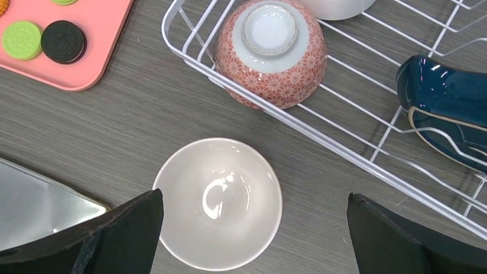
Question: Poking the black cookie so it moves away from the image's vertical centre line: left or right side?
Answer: right

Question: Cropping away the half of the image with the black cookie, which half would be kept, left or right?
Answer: right

